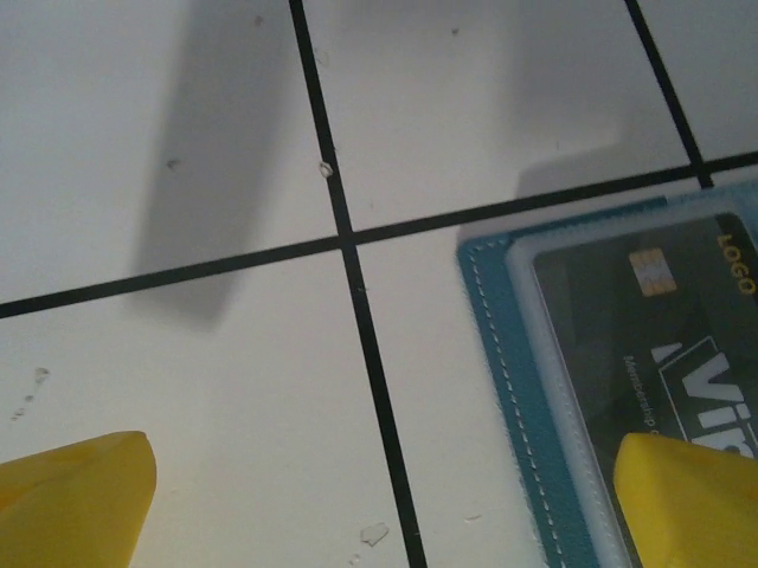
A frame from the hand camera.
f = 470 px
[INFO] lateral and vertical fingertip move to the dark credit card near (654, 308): 6.4 cm to the right, 1.9 cm up.
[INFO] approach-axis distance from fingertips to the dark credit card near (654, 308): 2.8 cm.
